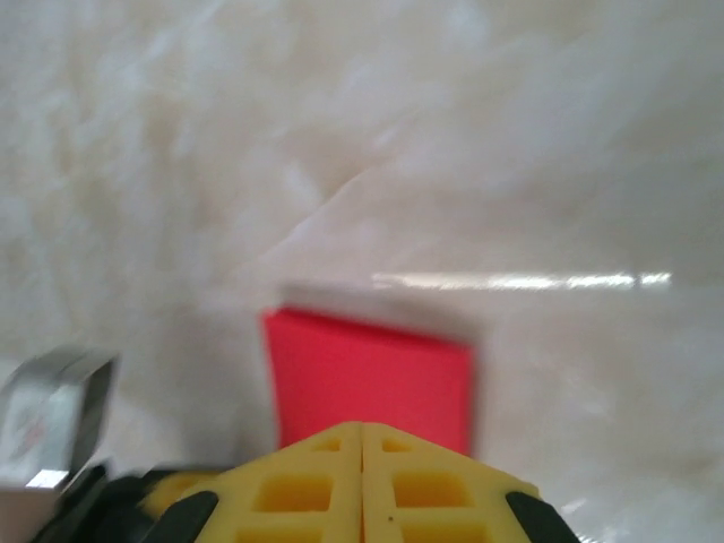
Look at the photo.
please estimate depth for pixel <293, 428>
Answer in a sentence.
I'd estimate 19.2 centimeters.
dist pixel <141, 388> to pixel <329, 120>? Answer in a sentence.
The distance is about 20.1 centimeters.
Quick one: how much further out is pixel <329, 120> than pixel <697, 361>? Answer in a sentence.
Pixel <329, 120> is 6.0 centimeters farther back.
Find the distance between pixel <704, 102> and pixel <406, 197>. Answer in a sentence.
My estimate is 8.3 centimeters.
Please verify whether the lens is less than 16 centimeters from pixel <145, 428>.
no
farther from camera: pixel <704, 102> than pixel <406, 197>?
no
